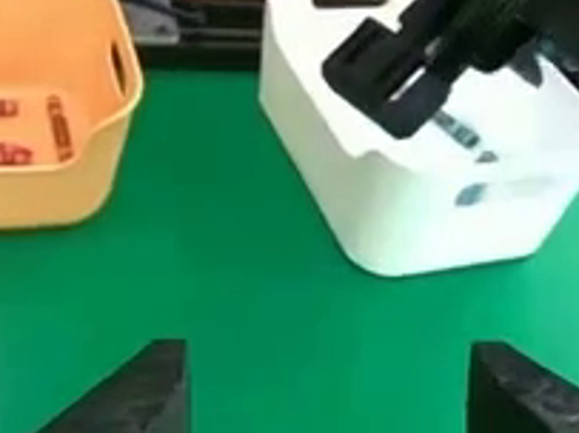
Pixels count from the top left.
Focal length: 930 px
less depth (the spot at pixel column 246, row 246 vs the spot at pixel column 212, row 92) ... spot at pixel column 246, row 246
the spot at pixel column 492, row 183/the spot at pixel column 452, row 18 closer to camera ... spot at pixel column 452, row 18
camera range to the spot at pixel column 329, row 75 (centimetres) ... 40.9
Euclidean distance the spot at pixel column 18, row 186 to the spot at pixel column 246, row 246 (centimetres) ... 12.3
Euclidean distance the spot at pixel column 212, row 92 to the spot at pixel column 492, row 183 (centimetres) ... 20.6
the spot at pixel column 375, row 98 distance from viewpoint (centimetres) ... 39.2
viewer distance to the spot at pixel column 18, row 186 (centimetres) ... 43.8
